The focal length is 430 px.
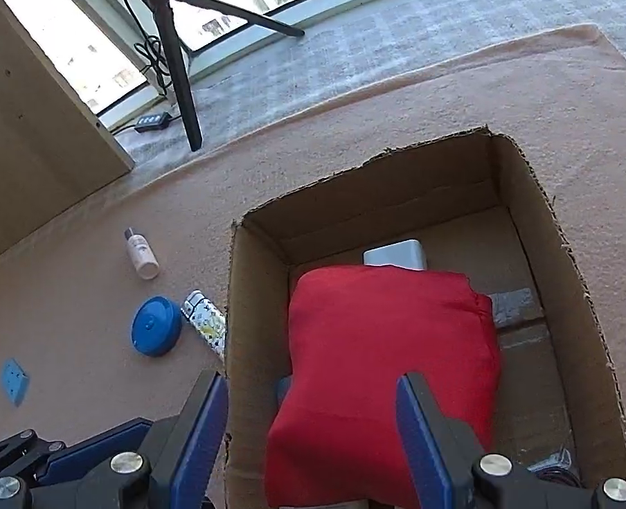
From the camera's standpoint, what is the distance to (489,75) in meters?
0.311

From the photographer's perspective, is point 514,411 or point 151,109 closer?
point 514,411

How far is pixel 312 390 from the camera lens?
174 millimetres

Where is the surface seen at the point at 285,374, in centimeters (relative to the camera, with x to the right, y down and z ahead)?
(-1.6, 7.2, 25.0)

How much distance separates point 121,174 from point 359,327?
43.6 cm

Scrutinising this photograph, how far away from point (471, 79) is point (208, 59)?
0.365m

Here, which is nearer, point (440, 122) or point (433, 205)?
point (433, 205)

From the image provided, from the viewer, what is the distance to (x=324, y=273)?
212 millimetres

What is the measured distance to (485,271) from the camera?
0.232 metres

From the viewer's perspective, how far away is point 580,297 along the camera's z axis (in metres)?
0.150

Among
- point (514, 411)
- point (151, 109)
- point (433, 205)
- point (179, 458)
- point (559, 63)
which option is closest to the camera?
point (179, 458)

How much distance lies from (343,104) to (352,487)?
0.313 meters

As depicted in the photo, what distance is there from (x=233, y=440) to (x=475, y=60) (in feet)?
1.127

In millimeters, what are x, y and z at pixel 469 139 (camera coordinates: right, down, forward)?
(84, -62, 213)

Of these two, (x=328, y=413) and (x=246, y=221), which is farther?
(x=246, y=221)

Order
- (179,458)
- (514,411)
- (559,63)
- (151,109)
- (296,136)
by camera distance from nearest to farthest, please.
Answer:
(179,458) < (514,411) < (559,63) < (296,136) < (151,109)

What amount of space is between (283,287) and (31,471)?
0.191m

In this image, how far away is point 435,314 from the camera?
7.32 inches

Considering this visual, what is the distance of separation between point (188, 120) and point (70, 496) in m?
0.423

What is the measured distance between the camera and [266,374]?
0.772 ft

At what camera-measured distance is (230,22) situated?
507 mm

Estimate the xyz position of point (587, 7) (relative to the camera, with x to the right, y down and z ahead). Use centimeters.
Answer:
(27.1, -24.7, 30.5)

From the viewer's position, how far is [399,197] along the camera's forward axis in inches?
9.86
